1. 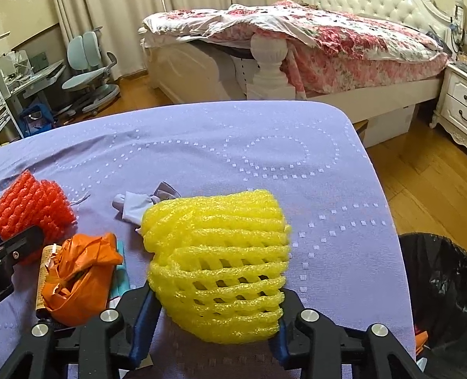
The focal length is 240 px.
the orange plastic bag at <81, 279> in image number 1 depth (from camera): 9.7cm
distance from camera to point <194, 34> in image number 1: 80.6cm
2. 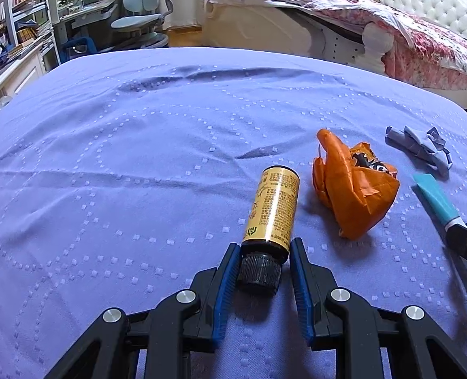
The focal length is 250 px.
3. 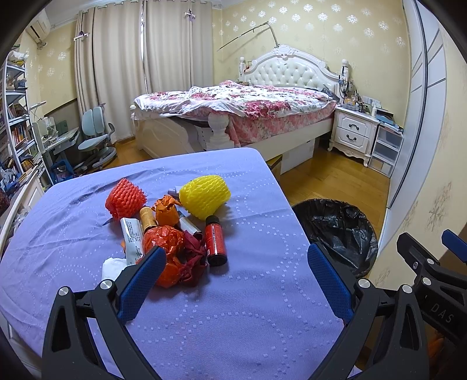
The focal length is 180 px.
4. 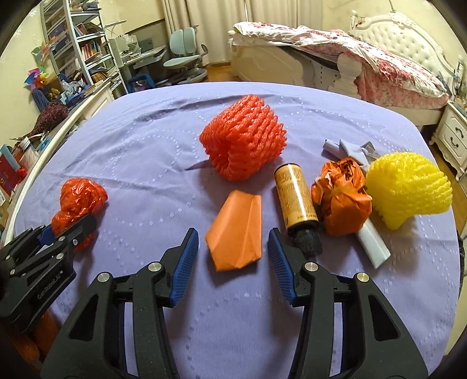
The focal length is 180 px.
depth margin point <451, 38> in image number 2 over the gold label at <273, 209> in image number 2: 82.2cm
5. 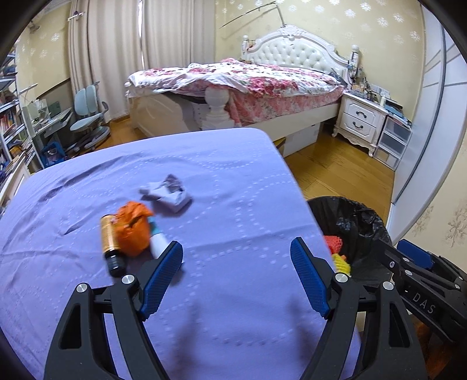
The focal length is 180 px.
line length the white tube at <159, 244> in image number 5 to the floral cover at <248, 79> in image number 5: 80.1cm
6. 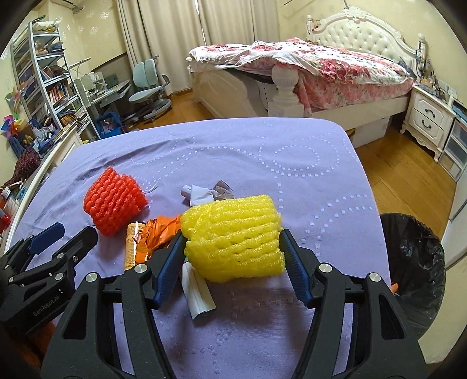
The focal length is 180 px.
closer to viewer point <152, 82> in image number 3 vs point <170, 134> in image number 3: point <170, 134> in image number 3
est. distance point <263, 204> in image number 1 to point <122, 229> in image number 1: 11.4cm
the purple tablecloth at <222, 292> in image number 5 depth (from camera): 13.3cm
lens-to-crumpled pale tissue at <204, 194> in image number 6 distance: 16.4cm
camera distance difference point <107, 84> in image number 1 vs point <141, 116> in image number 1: 181.7cm
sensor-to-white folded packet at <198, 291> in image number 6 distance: 11.0cm
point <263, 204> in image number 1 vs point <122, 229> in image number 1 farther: point <122, 229> in image number 1
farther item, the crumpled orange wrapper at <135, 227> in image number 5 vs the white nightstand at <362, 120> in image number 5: the white nightstand
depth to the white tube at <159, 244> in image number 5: 15.2cm
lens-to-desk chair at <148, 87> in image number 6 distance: 195.7cm
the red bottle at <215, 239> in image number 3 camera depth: 21.0cm
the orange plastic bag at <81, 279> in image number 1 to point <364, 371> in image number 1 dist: 12.8cm
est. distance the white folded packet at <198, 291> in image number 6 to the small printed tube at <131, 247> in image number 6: 7.2cm
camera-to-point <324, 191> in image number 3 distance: 128.2cm
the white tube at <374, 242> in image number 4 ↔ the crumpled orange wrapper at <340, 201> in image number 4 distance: 4.7cm
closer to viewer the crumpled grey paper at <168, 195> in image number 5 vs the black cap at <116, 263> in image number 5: the black cap
